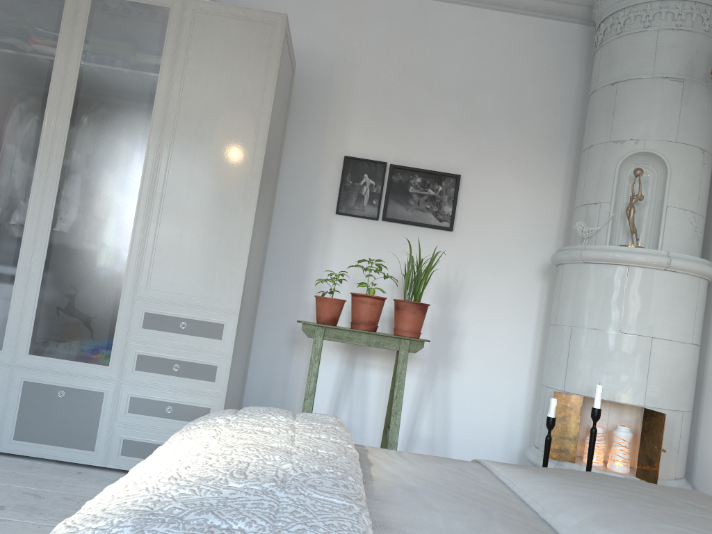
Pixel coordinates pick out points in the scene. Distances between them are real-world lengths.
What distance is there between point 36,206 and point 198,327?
0.91 meters

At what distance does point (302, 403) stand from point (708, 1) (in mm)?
2899

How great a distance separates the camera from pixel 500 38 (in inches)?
144

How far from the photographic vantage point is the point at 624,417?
300 cm

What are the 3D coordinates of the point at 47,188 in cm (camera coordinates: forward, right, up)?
(279, -139, 41)

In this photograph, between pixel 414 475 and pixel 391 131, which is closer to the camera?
pixel 414 475

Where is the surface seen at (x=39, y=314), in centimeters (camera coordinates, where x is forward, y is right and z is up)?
(533, -274, -31)

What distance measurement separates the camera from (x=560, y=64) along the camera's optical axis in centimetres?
365

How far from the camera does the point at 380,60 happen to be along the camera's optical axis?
11.9 feet

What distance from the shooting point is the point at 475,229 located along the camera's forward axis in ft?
11.8

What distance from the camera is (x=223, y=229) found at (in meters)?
2.80

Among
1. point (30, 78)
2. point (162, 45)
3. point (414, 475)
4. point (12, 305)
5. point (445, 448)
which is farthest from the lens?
point (162, 45)

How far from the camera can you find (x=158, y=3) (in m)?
2.84

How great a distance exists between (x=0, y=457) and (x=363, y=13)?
9.79 ft

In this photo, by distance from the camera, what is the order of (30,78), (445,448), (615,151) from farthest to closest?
(30,78), (445,448), (615,151)

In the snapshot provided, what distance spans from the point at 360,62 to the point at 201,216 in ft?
4.82

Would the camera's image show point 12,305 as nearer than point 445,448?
Yes

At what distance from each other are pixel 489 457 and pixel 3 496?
2428 mm

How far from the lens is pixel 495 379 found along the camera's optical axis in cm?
355

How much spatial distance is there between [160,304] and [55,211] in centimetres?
331

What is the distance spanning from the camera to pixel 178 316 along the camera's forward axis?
9.11ft

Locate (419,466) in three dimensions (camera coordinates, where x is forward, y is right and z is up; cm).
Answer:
(137, 14, -42)
